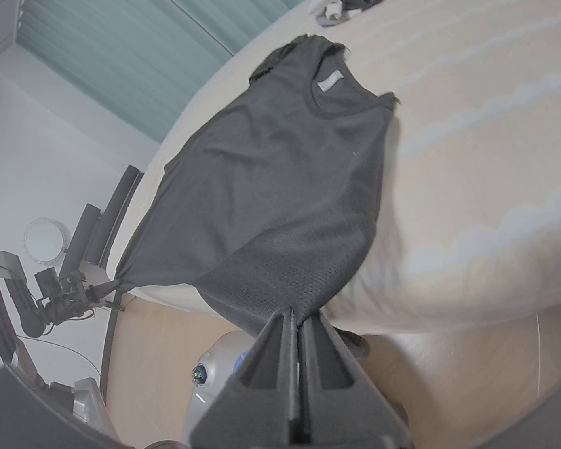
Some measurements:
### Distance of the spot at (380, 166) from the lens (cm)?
13 centimetres

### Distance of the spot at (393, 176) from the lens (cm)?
13 centimetres

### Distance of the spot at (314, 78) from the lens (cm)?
24 centimetres

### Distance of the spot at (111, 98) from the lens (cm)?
174 centimetres

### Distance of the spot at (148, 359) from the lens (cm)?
121 centimetres

